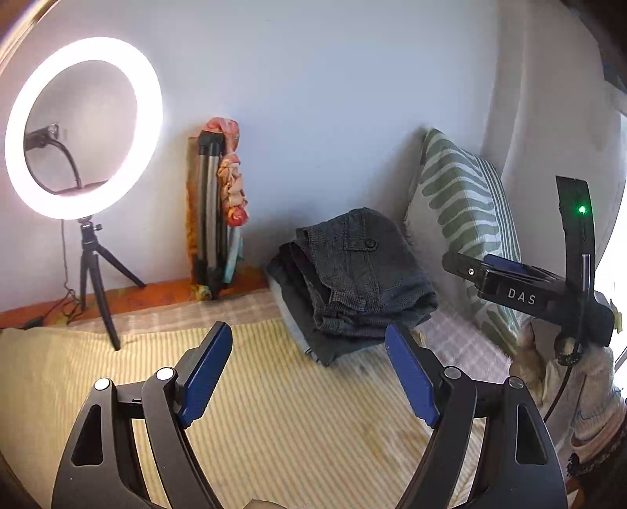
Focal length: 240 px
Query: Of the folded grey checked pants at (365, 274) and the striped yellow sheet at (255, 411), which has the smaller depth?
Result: the striped yellow sheet
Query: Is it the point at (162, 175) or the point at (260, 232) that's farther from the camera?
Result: the point at (260, 232)
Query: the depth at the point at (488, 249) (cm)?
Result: roughly 52.6cm
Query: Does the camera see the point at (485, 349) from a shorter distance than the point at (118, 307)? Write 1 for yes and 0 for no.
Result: 0
